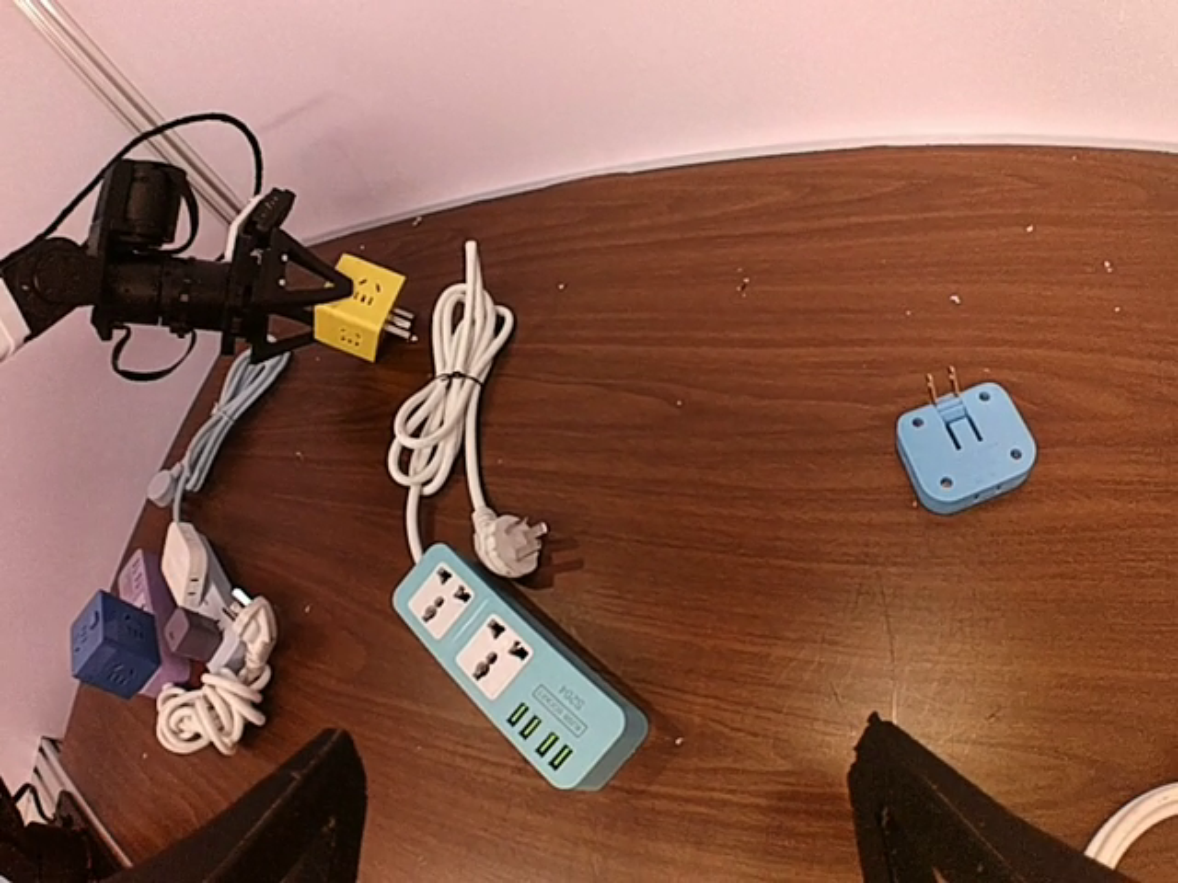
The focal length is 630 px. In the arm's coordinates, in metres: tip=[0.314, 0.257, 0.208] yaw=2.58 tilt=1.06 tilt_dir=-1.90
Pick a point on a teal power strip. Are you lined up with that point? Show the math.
Teal power strip: at (575, 727)
Spot straight below the gripper: (782, 786)
Error right in the picture ~ -0.086 m
Error up in the picture ~ 0.034 m
Picture right, in the arm's axes = (cos(yaw), sin(yaw)) = (cos(2.58), sin(2.58)) = (-0.846, 0.533)
Picture up, in the arm's axes = (-sin(yaw), cos(yaw)) = (-0.533, -0.846)
Move = error right * picture right + error up * picture up = -0.086 * (-0.846, 0.533) + 0.034 * (-0.533, -0.846) = (0.055, -0.075) m
Goal = tip + move = (0.314, 0.257) + (0.055, -0.075) = (0.369, 0.182) m
Distance to move = sqrt(0.055**2 + (-0.075)**2) = 0.093 m
Lined up (within 0.02 m)? 0.093 >= 0.02, so no
